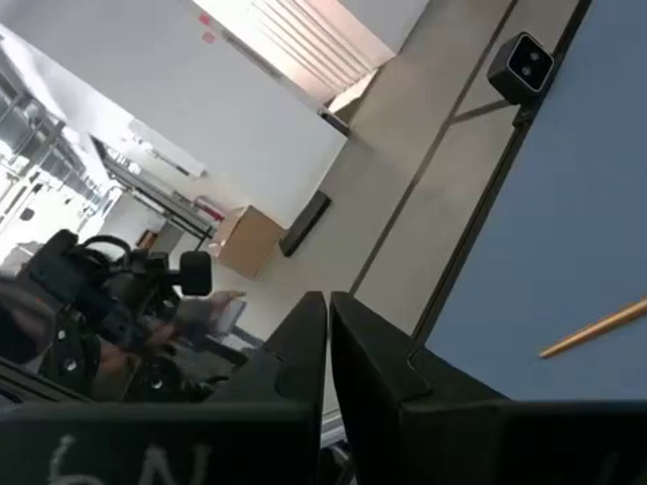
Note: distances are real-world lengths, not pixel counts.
> Can you estimate how far the spot at (143, 101) is from the spot at (388, 24)? A rough figure will do. Tell me briefly.
roughly 1.5 m
> In this image, is the spot at (388, 24) over 2.1 m away from the camera?
Yes
> From where this photo was taken, how far away is the spot at (143, 101)? A rough figure will do. Tell me briefly.
Maybe 2.2 m.
> Can you tell if the spot at (189, 35) is more than 1 m away from the camera?
Yes
> Depth of the spot at (190, 53) from the viewer? A rough figure will do. Tell me briefly.
It's about 2.3 m away.
> Quick one: depth of the spot at (336, 138)? A rough figure will do. Tell me briefly.
It's roughly 2.5 m from the lens.
